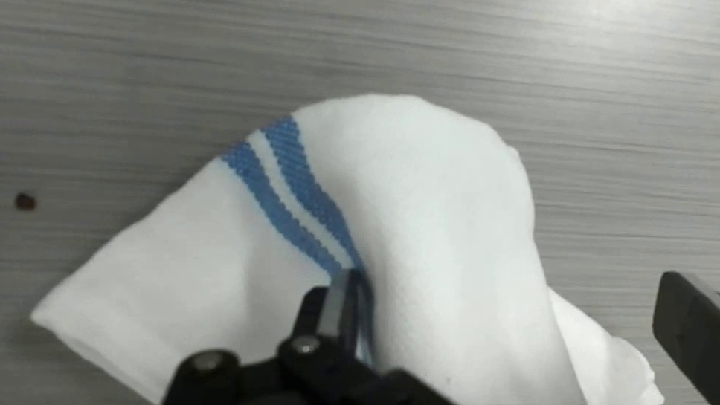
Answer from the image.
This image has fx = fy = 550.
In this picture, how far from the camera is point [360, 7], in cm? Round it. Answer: 18 cm
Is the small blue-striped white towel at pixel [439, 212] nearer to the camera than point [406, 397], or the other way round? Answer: point [406, 397]
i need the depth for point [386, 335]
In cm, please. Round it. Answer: 15 cm
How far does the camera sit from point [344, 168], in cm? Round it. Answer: 16 cm
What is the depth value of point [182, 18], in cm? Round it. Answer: 18 cm
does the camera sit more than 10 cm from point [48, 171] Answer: yes
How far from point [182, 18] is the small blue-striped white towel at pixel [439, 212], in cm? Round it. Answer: 10 cm
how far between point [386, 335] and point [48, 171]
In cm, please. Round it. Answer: 12 cm
